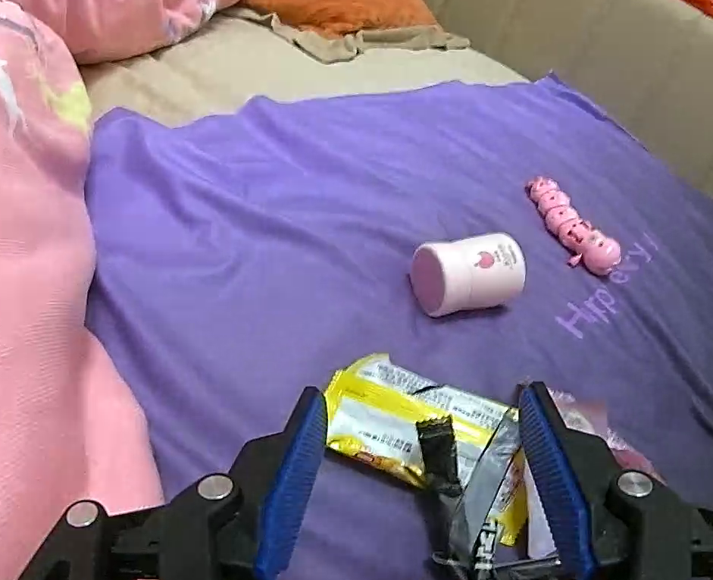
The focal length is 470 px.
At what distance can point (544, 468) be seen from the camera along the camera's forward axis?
0.09 meters

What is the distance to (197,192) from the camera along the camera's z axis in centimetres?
31.6

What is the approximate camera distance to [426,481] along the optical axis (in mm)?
201

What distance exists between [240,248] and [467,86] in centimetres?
53.7

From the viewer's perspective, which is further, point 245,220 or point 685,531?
point 245,220

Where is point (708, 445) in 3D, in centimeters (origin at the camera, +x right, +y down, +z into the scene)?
(25.9, 12.0, 25.9)

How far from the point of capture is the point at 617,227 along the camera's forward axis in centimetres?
46.7

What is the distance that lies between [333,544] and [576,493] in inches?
5.51

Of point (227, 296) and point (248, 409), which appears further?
point (227, 296)

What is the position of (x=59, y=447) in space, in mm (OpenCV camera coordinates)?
(-85, 43, 106)

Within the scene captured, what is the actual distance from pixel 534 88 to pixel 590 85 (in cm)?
13.5

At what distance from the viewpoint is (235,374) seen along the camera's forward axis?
23.4 centimetres

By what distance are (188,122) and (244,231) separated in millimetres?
185

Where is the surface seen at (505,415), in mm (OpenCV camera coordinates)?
(76, 66, 225)

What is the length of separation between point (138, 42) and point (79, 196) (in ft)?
1.11

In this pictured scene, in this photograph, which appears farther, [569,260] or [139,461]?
[569,260]

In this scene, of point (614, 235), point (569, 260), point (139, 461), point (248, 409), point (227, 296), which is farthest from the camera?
point (614, 235)

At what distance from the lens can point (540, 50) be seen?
867 mm

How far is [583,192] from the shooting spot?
1.664 ft

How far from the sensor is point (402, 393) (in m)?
0.23

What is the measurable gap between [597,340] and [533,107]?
21.49 inches

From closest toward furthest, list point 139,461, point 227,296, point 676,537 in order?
point 676,537 → point 139,461 → point 227,296

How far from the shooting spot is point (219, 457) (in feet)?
0.65
